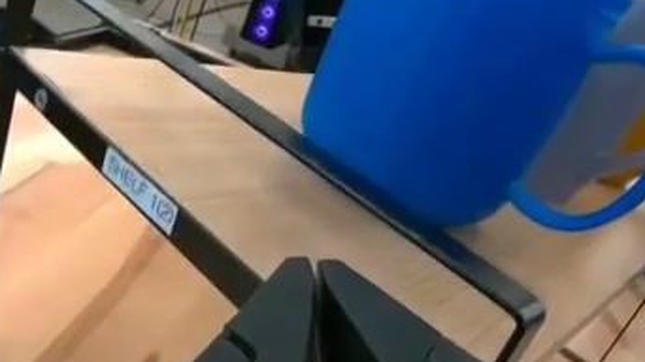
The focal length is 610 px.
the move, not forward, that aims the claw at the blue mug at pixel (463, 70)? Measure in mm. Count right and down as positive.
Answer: (+50, -24)
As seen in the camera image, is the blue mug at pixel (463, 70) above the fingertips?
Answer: yes
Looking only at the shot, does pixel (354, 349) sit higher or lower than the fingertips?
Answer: lower
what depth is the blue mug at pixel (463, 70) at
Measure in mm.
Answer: 181
